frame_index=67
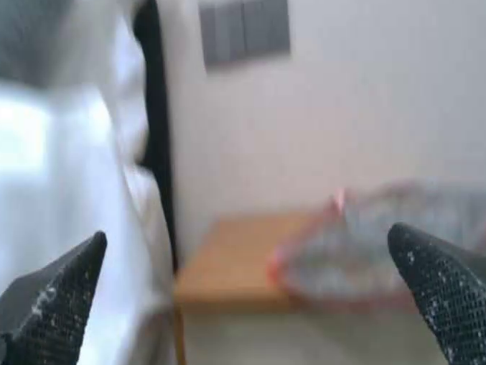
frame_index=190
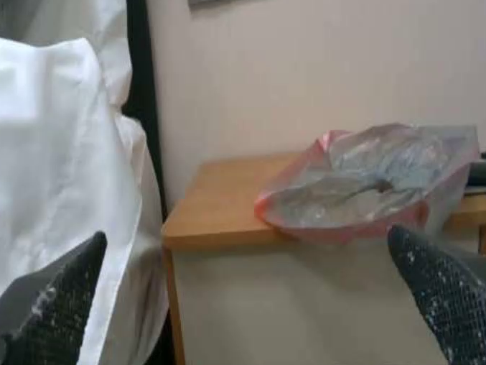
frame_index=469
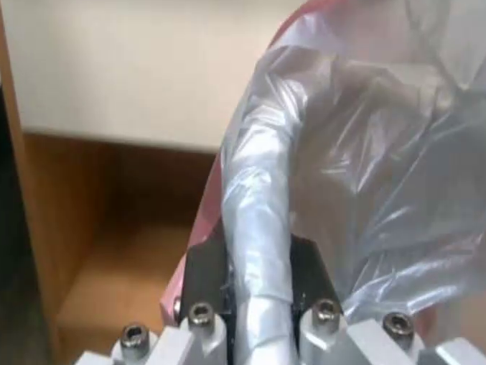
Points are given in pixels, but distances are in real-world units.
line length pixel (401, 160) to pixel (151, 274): 18.5 in
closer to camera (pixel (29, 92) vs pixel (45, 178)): pixel (29, 92)
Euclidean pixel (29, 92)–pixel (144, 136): 4.7 in
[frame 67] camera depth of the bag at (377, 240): 18.5 in
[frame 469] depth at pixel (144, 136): 14.4 in
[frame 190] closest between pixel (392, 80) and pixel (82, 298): pixel (82, 298)
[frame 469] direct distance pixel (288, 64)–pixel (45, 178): 14.6 in
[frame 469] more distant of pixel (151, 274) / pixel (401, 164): pixel (151, 274)
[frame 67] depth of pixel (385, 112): 27.5 in
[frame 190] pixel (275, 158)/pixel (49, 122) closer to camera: pixel (49, 122)
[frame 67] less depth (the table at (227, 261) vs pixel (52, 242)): pixel (52, 242)
